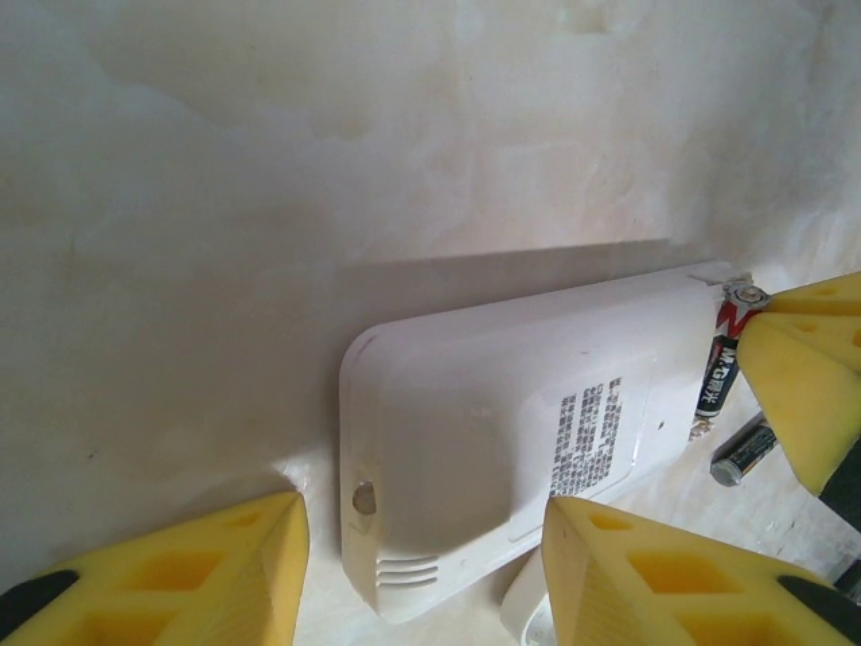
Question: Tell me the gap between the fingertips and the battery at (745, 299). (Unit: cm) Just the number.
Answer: 10.0

